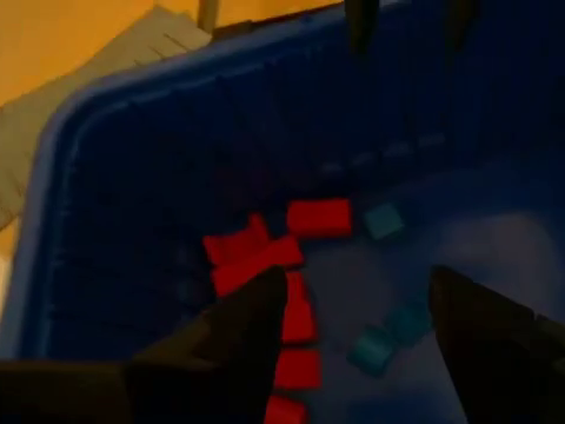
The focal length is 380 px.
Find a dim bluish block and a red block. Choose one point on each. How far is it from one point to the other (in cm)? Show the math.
Dim bluish block: at (371, 353), depth ≈ 32.3 cm
Red block: at (318, 218), depth ≈ 34.7 cm
Offset across the image ≈ 12.3 cm
Depth offset = 34.7 - 32.3 = 2.4 cm
Distance = √(offset across the image² + depth offset²) = √(12.3² + 2.4²) = 12.5 cm
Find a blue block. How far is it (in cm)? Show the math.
Location: (407, 324)
Opposite edges: (399, 309), (421, 336)
Apparent size = √((421 - 399)² + (336 - 309)²) = 35 px
Real size ≈ 3.0 cm
Distance from the camera = focal length · real size / apparent size = 380 · 3.0 / 35 = 32.6 cm
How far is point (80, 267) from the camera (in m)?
0.229
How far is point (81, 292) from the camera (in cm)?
22.7
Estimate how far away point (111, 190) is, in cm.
26.2
